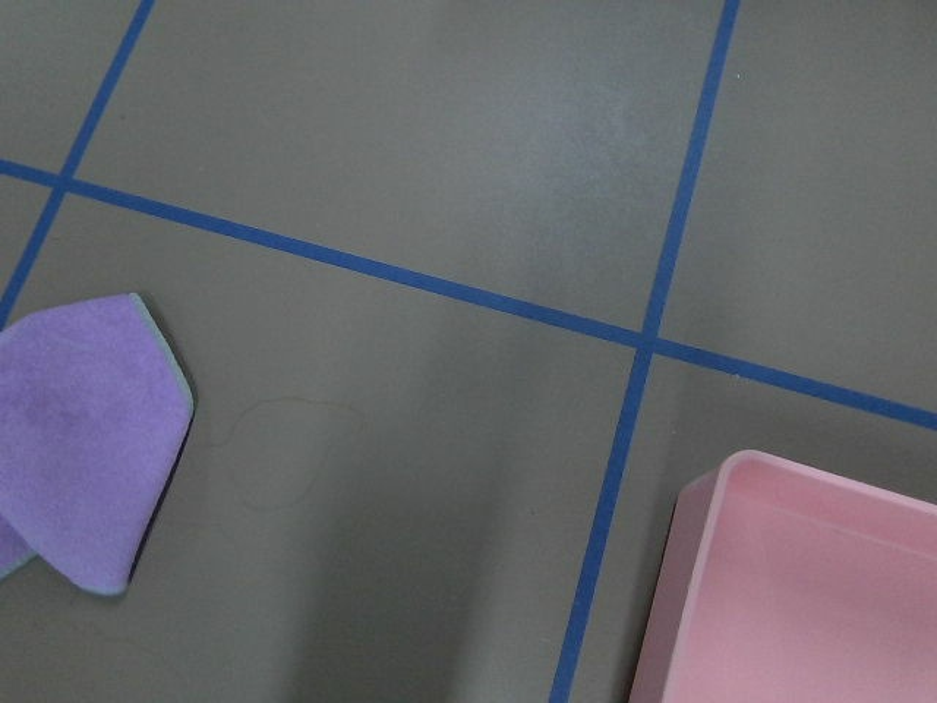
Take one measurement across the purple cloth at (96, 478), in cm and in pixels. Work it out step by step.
Physical size ≈ 17.3 cm
Edges: (96, 300), (96, 592)
Size in the image = 592 - 300 = 292 px
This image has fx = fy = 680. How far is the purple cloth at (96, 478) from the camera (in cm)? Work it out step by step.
Distance = focal length · physical size / size in the image = 680 · 17.3 / 292 = 40.3 cm
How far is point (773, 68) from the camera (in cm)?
45.6
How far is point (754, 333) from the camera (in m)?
0.417
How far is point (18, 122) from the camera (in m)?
0.470
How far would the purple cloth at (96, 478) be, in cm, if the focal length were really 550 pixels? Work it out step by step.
Distance = focal length · physical size / size in the image = 550 · 17.3 / 292 = 32.6 cm
